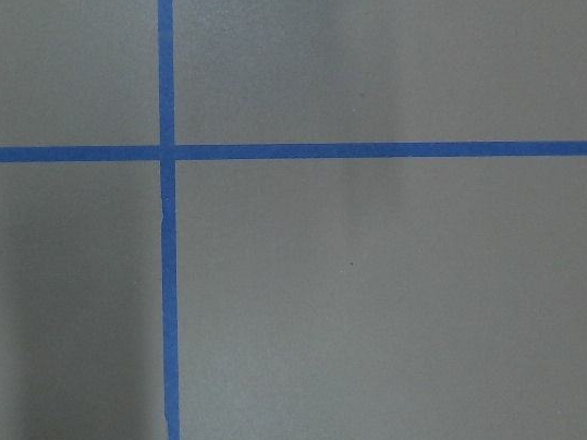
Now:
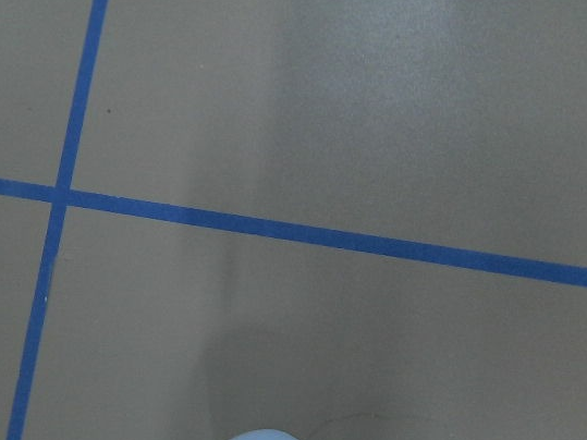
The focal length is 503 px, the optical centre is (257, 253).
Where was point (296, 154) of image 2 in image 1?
out of view
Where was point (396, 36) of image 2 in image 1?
out of view
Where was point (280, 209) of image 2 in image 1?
out of view
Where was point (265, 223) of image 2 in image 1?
out of view
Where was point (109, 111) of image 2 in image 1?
out of view
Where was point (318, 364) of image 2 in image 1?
out of view
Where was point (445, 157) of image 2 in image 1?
out of view
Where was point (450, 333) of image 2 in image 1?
out of view
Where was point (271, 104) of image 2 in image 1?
out of view
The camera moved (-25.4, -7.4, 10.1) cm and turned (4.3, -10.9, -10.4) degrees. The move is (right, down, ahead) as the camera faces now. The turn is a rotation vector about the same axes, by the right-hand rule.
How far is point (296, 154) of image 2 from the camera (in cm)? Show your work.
In image 1: out of view, so can't triangulate
Depth by eye ≈ 29.2 cm
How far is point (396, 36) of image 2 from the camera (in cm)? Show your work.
In image 1: out of view, so can't triangulate
Depth by eye ≈ 28.7 cm
